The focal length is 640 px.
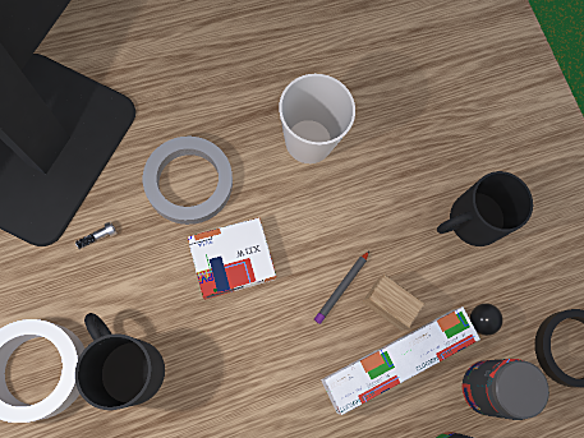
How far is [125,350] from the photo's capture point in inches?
30.30

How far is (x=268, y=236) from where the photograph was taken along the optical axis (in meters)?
0.82

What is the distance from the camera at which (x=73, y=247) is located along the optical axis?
31.43 inches

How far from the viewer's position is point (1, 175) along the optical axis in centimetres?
80.4

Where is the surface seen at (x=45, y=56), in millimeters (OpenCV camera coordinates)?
(-321, -212, 845)

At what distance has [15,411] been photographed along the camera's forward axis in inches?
27.77

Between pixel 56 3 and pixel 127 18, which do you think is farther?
pixel 127 18

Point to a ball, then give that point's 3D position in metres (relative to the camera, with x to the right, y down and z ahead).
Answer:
(486, 319), at (0.236, 0.123, 0.771)

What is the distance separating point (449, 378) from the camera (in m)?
0.79

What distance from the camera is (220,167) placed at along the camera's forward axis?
31.87 inches

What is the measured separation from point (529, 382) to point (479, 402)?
0.07 m

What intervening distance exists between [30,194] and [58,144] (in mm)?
70

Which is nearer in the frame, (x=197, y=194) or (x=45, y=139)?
(x=45, y=139)

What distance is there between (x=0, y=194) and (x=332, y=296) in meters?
0.42

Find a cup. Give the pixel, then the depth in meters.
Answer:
(315,116), 0.844 meters

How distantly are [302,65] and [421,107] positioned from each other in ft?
0.57

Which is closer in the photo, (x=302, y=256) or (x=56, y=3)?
(x=56, y=3)

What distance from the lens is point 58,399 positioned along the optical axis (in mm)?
711

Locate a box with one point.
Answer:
(399, 360)

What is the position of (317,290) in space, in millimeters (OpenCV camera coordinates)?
(32, 89, 805)
